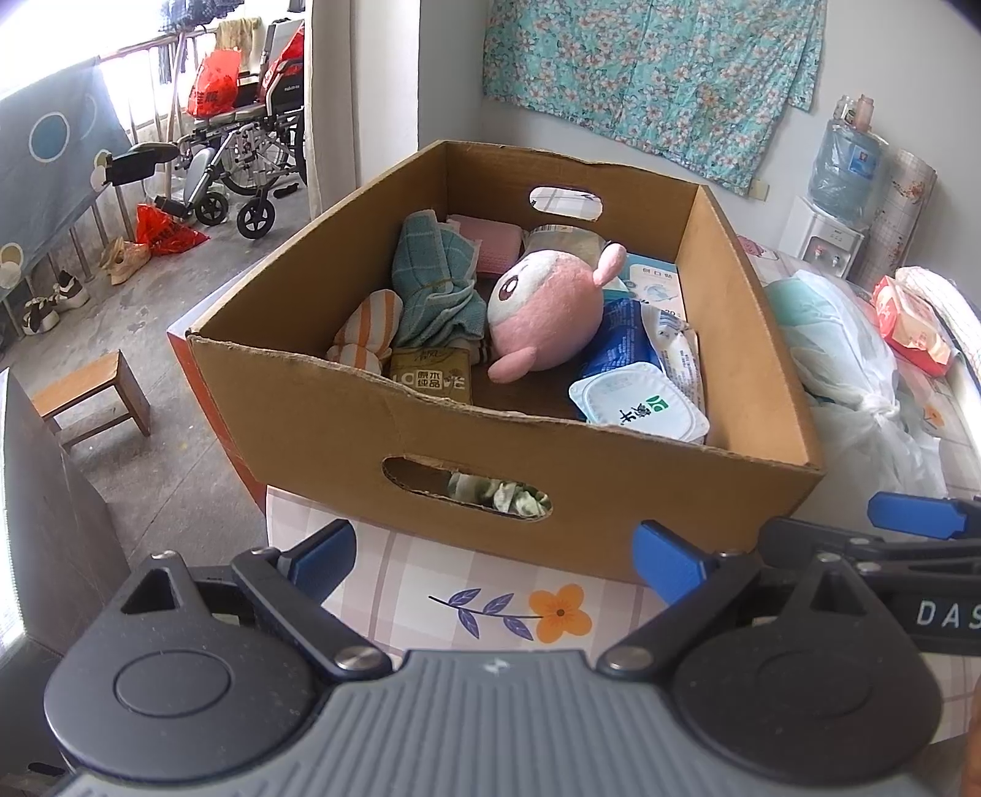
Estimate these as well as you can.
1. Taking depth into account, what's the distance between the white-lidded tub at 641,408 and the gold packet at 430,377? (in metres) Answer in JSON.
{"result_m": 0.126}
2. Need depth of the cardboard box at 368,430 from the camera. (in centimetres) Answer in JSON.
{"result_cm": 18.4}
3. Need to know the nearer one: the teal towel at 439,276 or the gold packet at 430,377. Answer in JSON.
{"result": "gold packet"}
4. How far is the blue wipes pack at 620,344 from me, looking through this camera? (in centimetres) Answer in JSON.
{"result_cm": 28.5}
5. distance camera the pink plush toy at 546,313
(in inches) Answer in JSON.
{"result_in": 10.9}
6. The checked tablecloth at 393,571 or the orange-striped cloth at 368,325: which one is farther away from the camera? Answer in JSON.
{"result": "orange-striped cloth"}
